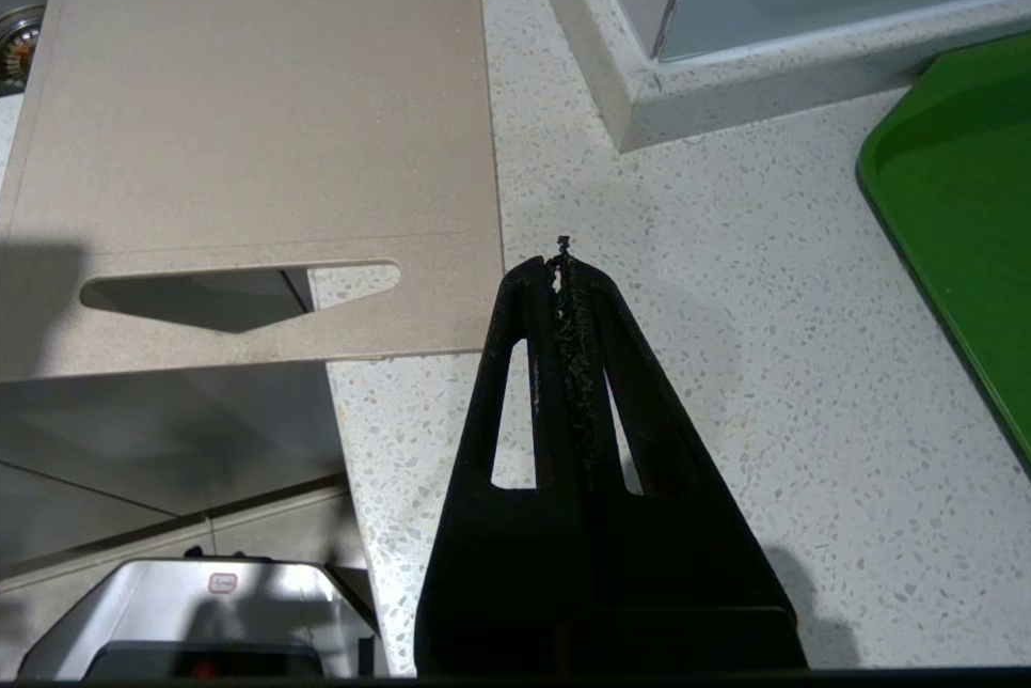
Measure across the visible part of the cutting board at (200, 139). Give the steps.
True size: about 25.0 cm
Edge pixels: (10, 152), (490, 121)
Apparent size = sqrt((490 - 10)^2 + (152 - 121)^2) = 481 px
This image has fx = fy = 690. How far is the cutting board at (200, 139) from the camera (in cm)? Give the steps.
Depth = focal length * true size / apparent size = 690 * 25.0 / 481 = 35.9 cm
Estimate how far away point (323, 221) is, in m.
0.334
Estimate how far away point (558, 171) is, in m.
0.349
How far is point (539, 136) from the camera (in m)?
0.357
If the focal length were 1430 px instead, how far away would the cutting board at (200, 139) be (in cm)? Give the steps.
Depth = focal length * true size / apparent size = 1430 * 25.0 / 481 = 74.3 cm
